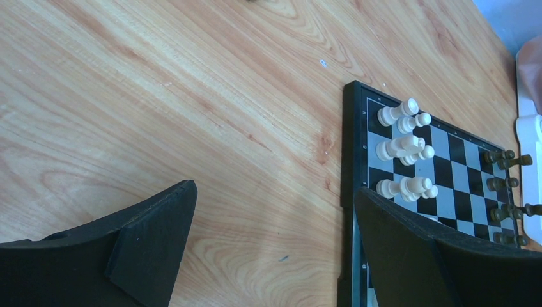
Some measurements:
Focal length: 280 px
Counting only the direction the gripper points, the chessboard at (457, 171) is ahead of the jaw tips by 10 centimeters.
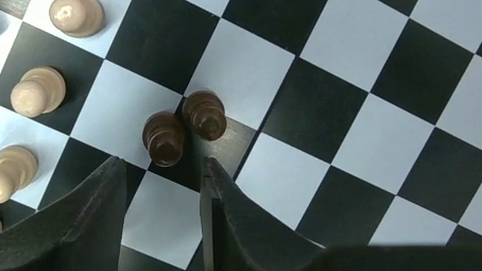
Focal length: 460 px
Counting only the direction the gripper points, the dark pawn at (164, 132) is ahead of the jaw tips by 1 centimeter.
